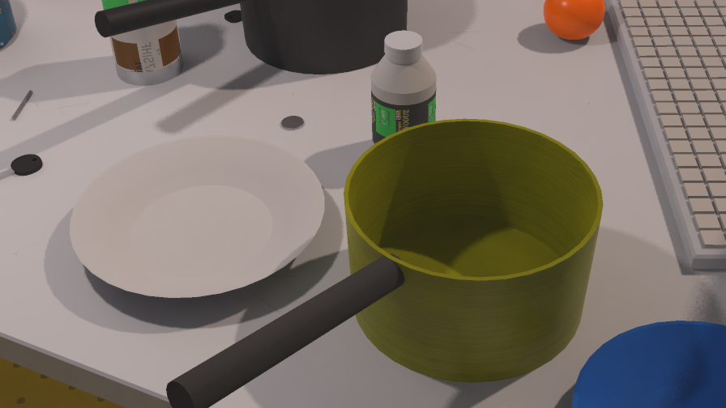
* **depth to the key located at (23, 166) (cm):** 85
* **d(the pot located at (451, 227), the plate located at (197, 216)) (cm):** 20
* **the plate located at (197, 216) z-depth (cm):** 79
